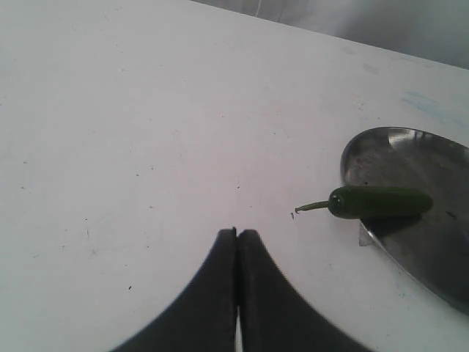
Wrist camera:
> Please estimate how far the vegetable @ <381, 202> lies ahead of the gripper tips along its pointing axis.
approximately 19.2 centimeters
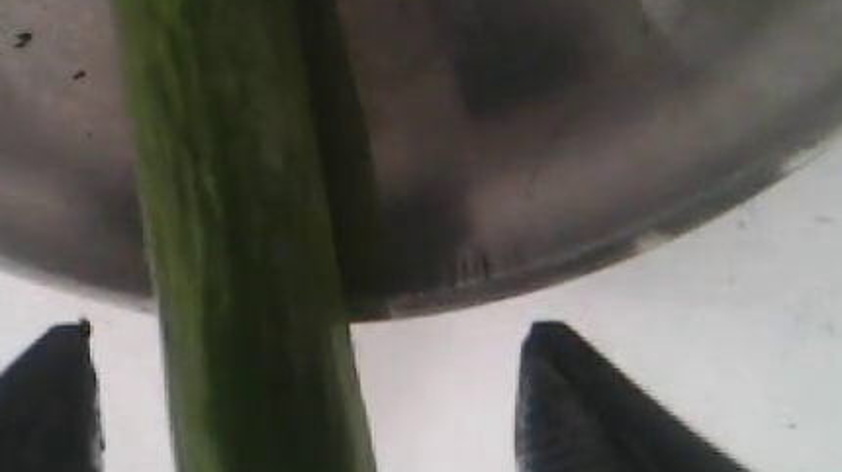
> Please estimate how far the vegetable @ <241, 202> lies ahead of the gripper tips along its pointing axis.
approximately 3.8 centimeters
